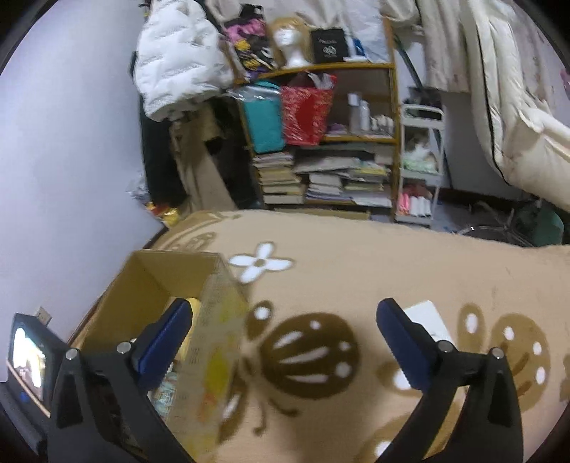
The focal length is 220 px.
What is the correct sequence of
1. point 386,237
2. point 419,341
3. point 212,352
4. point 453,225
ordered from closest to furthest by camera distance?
point 419,341 < point 212,352 < point 386,237 < point 453,225

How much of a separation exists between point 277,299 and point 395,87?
0.85 m

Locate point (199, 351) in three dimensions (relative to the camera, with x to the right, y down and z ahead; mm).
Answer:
(-71, 96, 156)

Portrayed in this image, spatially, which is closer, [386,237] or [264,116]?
[386,237]

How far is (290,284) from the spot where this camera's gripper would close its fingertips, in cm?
18.6

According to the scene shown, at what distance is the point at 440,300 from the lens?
0.24 meters

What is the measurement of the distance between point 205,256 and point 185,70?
2.402ft

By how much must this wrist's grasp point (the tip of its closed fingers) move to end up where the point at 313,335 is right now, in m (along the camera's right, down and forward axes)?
(0.034, 0.083, 0.116)

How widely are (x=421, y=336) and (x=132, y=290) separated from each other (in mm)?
307

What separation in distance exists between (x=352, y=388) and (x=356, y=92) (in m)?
1.03

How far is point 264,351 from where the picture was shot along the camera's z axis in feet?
0.78

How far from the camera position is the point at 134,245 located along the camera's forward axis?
3.436 feet

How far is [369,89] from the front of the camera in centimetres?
83.9

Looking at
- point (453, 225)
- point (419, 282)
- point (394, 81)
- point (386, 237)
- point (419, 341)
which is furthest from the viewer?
point (453, 225)

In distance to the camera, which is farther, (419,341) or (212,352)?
(212,352)

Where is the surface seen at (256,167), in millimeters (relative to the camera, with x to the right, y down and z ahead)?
(-138, -332, 1026)

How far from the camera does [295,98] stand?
723 mm

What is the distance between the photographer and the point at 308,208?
1.12 meters

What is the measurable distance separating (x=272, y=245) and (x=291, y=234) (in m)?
0.04

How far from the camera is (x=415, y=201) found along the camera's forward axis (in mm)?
928

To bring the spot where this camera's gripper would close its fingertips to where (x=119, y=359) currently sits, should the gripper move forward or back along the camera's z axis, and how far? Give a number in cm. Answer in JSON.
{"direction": "back", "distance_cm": 7.6}

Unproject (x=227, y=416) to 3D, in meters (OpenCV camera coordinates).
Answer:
(-0.064, 0.202, 0.179)

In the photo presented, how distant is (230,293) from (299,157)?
0.93 metres

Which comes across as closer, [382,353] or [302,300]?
[382,353]

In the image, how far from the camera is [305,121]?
2.564ft

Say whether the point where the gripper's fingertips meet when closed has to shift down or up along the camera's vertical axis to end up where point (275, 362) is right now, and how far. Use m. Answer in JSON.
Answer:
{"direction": "down", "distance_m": 0.110}

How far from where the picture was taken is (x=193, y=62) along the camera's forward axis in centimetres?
54.6
